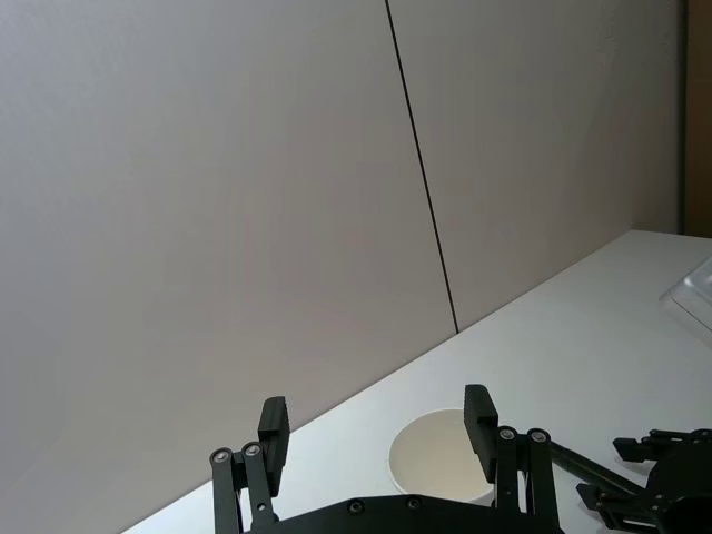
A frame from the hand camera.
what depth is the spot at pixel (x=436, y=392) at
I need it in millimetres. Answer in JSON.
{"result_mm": 521}
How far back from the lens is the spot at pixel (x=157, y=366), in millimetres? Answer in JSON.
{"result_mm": 430}
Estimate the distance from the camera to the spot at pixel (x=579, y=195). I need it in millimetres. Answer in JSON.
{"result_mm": 713}
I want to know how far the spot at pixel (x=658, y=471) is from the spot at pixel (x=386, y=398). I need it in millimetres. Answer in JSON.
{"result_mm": 298}
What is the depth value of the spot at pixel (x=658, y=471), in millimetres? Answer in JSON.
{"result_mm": 282}
